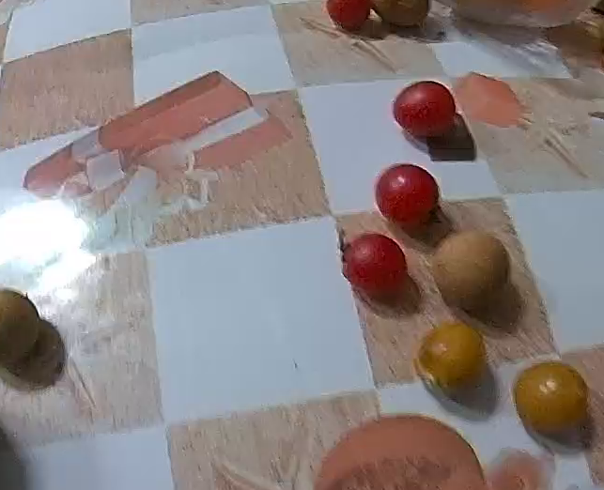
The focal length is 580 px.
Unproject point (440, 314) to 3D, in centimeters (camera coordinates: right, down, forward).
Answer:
(4.6, 2.2, 18.9)

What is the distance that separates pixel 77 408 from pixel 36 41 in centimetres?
19.3

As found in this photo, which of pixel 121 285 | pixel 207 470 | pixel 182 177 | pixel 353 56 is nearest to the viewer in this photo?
pixel 207 470

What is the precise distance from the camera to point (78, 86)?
0.242 metres

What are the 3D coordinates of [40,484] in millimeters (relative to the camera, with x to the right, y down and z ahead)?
(-83, 73, 158)

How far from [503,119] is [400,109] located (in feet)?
0.166

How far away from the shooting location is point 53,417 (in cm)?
16.9

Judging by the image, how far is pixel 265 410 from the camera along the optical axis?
6.76 inches

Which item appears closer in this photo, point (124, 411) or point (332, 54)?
point (124, 411)

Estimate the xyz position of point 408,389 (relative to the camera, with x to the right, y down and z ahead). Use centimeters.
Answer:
(3.4, 4.4, 17.6)

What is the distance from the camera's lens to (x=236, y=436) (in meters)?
0.167

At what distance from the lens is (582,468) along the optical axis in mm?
163

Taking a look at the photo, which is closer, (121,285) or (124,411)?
(124,411)

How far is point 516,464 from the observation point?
0.539ft

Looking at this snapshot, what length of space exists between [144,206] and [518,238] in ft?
0.450

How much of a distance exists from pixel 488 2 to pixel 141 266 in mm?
193

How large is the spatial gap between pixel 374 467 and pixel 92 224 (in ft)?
0.430

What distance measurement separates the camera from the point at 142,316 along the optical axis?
0.187 metres

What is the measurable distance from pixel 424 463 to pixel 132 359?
3.87 inches

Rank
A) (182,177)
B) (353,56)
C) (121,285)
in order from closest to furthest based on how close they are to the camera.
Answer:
(121,285) < (182,177) < (353,56)

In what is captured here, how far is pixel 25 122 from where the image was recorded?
23.3 cm

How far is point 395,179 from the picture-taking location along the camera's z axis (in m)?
0.194

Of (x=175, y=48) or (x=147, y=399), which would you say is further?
(x=175, y=48)
